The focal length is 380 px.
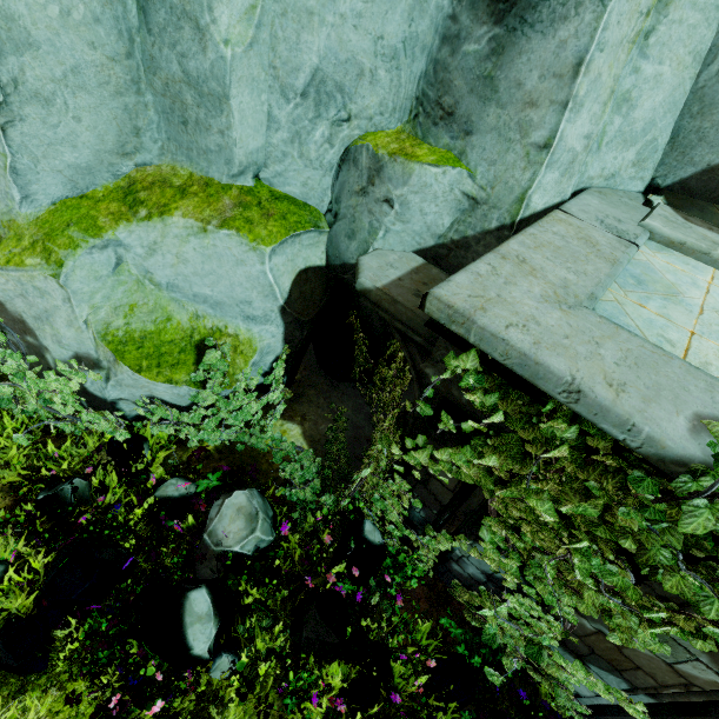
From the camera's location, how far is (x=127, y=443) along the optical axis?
4793mm

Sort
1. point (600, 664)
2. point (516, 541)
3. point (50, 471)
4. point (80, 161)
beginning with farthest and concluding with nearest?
point (50, 471)
point (80, 161)
point (600, 664)
point (516, 541)

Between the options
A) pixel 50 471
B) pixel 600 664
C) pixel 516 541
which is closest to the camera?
pixel 516 541

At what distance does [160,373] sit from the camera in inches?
177

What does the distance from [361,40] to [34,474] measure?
568cm

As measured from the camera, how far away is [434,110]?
3956mm

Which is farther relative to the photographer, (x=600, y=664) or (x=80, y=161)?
(x=80, y=161)

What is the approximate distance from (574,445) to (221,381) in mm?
3775

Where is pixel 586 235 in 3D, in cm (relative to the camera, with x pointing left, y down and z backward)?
(-202, -110, -332)

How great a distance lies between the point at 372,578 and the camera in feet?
14.8

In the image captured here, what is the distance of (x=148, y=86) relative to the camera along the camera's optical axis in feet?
12.8

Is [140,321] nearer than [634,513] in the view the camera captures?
No

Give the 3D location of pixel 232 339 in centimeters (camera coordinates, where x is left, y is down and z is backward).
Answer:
(168, -27, -498)

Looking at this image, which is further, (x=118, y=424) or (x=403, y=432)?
(x=118, y=424)

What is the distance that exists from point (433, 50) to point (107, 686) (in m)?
6.71

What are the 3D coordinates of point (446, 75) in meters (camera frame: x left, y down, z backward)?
(-0.87, -2.85, -3.74)

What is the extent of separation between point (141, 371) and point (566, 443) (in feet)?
14.2

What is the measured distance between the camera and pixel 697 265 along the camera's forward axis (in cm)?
342

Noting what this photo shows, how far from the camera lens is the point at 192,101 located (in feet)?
12.6

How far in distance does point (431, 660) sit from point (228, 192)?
5.78 meters

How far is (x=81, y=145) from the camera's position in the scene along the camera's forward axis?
392 cm

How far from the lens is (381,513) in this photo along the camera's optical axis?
5.44 meters

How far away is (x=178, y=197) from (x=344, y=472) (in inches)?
164
